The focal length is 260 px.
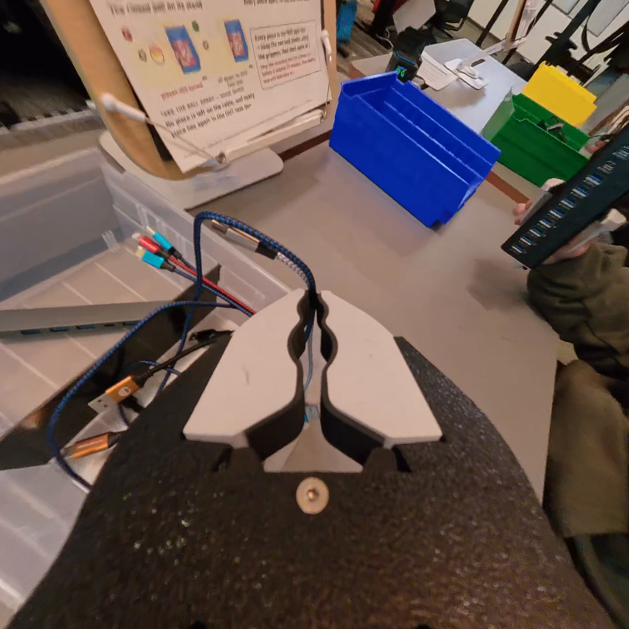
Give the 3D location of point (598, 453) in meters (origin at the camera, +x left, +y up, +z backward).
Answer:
(-0.364, -0.178, -0.338)

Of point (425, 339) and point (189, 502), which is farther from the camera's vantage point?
point (425, 339)

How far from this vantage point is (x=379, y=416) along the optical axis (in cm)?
6.7

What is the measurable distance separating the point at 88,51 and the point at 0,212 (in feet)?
0.438

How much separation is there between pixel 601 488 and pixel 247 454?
483mm

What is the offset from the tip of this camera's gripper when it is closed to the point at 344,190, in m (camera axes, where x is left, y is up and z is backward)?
(-0.055, 0.217, -0.343)

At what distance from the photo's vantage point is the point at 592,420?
1.188 feet

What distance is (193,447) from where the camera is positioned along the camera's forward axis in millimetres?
61

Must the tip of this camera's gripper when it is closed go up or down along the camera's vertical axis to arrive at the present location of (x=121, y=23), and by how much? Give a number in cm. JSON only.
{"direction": "up", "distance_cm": 19.3}

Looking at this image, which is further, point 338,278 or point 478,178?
point 478,178

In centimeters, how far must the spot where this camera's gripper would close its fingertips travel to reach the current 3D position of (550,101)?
163.3

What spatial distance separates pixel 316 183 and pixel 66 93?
5.626 ft

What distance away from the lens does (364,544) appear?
4.3 centimetres

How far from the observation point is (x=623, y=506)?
0.310 m

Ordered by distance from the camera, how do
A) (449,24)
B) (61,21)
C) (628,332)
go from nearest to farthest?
(61,21)
(628,332)
(449,24)

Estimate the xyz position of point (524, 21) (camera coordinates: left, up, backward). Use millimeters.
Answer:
(-695, 969, -871)

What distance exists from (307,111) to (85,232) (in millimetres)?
313

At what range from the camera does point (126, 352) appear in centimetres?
20.7

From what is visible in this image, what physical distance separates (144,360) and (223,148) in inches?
8.72

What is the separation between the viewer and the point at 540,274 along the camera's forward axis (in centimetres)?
45.1

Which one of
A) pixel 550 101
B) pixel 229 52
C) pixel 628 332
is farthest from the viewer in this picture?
pixel 550 101

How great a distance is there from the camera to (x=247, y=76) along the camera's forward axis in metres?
0.273

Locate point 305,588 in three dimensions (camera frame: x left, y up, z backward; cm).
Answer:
(0.1, -4.0, -3.9)

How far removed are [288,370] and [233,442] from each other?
0.083ft

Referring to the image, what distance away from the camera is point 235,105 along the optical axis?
27.0 cm

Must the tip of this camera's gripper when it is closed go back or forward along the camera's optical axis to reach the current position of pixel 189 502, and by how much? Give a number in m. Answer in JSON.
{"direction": "back", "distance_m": 0.095}
